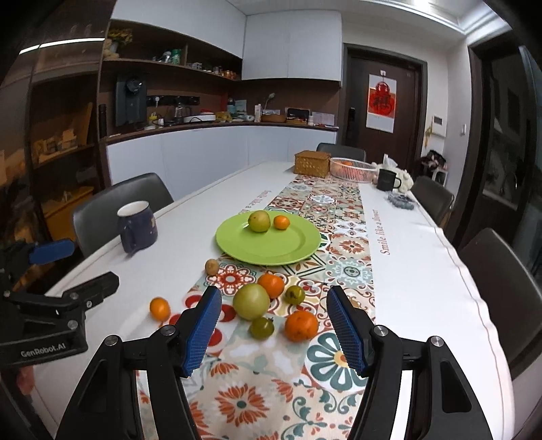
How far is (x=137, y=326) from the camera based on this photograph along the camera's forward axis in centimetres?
23.2

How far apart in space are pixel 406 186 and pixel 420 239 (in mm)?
515

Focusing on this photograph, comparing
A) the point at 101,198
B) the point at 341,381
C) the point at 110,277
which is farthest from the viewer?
the point at 101,198

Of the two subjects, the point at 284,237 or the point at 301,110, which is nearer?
the point at 284,237

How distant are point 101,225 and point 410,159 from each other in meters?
2.693

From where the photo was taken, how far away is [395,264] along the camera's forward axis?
0.389m

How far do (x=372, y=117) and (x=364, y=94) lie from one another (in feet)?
0.981

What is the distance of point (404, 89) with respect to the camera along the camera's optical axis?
1.618 meters

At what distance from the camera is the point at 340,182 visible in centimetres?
90.7

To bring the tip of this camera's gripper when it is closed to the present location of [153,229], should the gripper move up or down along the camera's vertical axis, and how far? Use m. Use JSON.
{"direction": "up", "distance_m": 0.045}

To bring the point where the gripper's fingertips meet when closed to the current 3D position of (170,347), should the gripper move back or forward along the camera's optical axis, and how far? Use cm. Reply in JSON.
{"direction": "back", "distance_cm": 6.3}

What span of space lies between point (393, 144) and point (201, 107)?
2152 millimetres

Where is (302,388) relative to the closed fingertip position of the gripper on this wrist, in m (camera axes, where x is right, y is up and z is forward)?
(0.031, -0.136, 0.056)

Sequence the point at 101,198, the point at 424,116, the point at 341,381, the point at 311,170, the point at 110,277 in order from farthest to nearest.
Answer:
the point at 424,116, the point at 311,170, the point at 101,198, the point at 341,381, the point at 110,277

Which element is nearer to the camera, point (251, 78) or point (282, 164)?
point (282, 164)

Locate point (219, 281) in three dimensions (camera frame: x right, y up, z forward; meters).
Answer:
(-0.091, -0.081, 0.332)

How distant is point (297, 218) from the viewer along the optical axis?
507 mm

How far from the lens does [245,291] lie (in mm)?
258

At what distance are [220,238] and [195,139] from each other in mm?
1198

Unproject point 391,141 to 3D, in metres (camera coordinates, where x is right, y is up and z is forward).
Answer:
(1.357, 1.061, 1.978)

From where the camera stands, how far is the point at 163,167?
1.088 metres

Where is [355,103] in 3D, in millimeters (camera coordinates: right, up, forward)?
(931, 1478, 1920)

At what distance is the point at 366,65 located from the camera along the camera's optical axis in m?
1.641

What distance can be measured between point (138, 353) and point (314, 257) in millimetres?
368

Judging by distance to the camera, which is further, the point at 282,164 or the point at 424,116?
the point at 424,116

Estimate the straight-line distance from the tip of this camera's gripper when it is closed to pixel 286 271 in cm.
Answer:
23.9

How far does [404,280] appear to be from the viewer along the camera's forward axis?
0.344m
